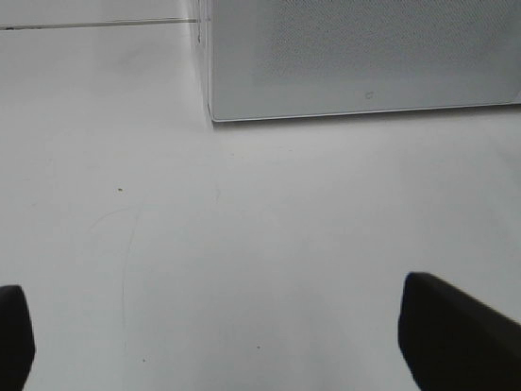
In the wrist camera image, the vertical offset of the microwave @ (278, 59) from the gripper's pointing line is 0.044 metres up.
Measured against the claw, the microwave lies right.
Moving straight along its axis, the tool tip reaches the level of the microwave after 0.392 metres.
